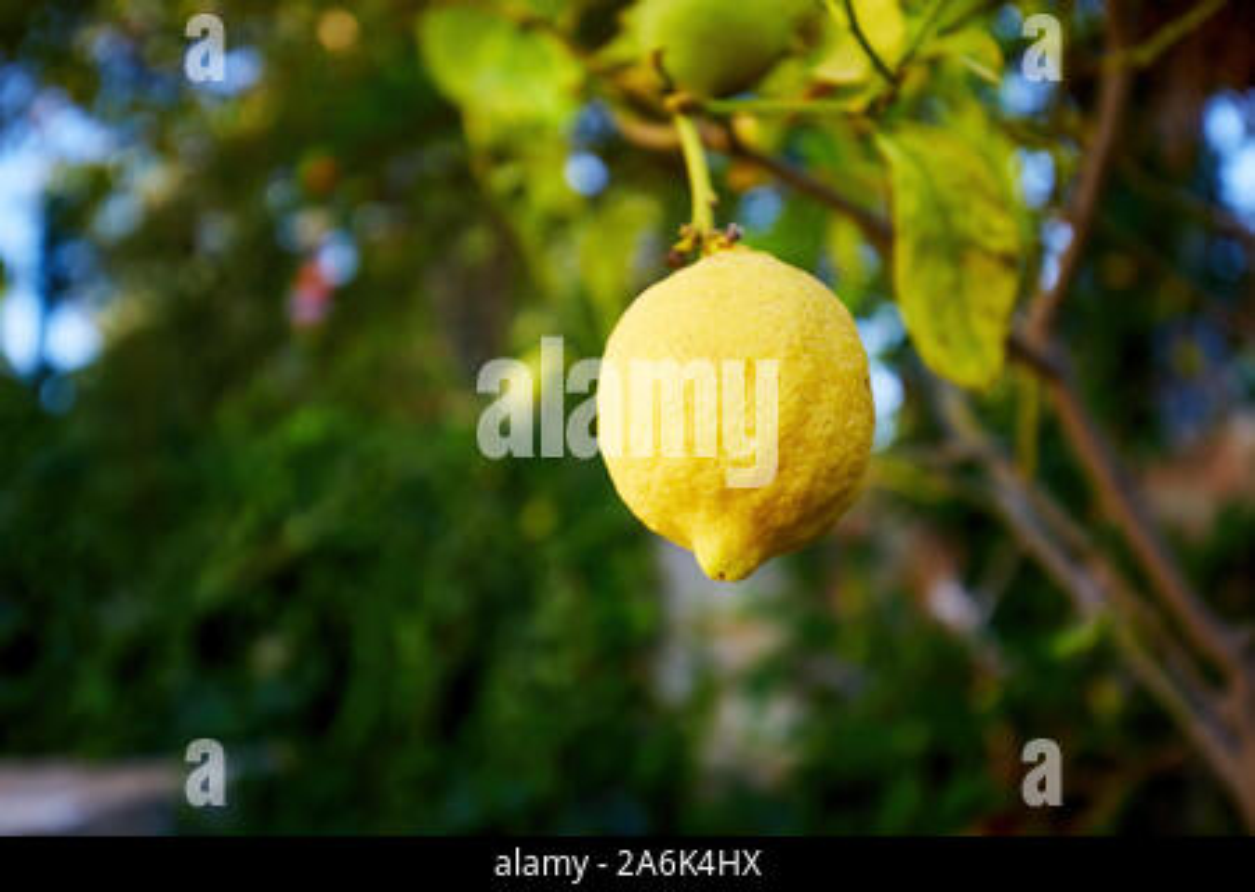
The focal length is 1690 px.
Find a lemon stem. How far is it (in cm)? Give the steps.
Pixel: (698, 177)
Opposite edges: (681, 112), (704, 241)
Apparent span = √((704 - 681)² + (241 - 112)²) = 131 px
True span ≈ 3.6 cm
Depth = focal length · true span / apparent span = 1690 · 3.6 / 131 = 46.4 cm
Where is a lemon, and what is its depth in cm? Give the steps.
Pixel: (748, 416)
Opposite edges: (734, 249), (737, 578)
Apparent span = √((737 - 734)² + (578 - 249)²) = 329 px
True span ≈ 8.1 cm
Depth = focal length · true span / apparent span = 1690 · 8.1 / 329 = 41.6 cm
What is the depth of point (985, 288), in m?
0.509
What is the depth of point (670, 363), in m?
0.407
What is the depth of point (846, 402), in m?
0.419
